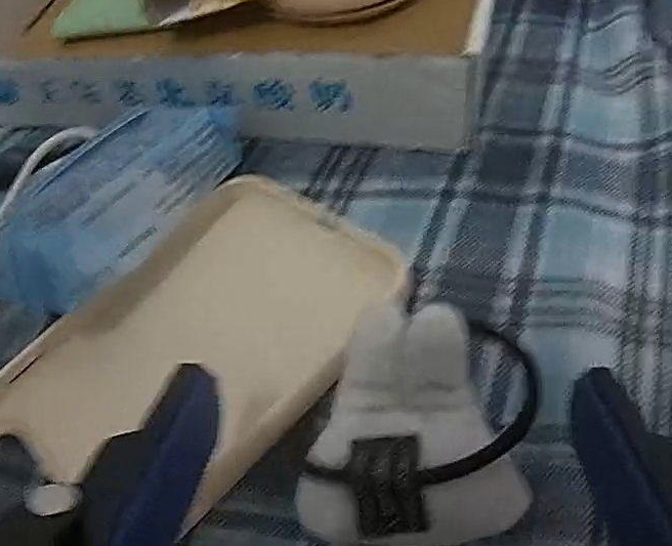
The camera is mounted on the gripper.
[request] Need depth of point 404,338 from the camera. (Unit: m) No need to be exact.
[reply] Roughly 0.13 m.
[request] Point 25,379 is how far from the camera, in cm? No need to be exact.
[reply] The camera is 16 cm from point 25,379.
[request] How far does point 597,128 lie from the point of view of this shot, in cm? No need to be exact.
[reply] Roughly 20 cm.
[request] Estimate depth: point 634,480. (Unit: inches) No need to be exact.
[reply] Roughly 3 in.
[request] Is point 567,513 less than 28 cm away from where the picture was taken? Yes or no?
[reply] yes
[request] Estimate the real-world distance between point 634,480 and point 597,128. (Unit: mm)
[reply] My estimate is 148 mm.
